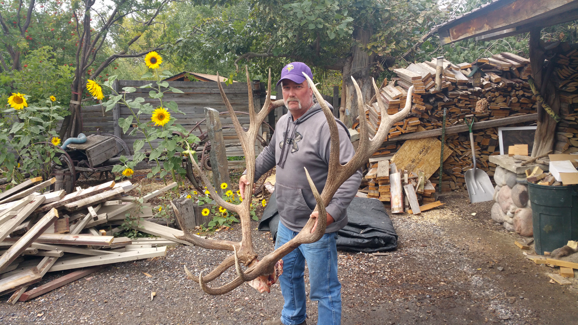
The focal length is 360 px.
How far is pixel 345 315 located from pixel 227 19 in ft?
27.8

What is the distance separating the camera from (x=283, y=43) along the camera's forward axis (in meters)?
7.43

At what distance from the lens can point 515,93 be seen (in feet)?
19.7

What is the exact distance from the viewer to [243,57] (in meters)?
8.23

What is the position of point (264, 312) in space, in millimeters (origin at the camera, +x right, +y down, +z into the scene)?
(-210, 1269, 3018)

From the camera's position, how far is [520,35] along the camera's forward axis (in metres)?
9.45

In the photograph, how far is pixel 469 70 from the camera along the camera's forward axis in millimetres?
6535

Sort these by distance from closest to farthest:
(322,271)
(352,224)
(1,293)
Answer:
(322,271) → (1,293) → (352,224)

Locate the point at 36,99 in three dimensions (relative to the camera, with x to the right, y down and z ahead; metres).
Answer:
(-5.01, -1.24, 7.06)

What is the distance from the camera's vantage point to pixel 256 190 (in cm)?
573

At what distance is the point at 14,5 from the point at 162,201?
8641 millimetres

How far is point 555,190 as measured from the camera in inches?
147

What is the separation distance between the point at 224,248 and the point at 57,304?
212 centimetres

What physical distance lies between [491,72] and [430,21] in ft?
6.56

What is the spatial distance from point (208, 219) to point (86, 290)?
1.74m

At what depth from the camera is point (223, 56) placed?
28.9ft

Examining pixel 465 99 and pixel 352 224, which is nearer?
pixel 352 224

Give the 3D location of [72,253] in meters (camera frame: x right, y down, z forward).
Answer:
(-2.24, 0.94, 3.69)

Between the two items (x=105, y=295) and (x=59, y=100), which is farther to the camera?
(x=59, y=100)

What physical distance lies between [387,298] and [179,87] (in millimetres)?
7896

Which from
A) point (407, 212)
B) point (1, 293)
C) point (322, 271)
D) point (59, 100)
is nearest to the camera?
point (322, 271)

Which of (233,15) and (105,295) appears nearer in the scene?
(105,295)

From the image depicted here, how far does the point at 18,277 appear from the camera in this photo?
3314 mm
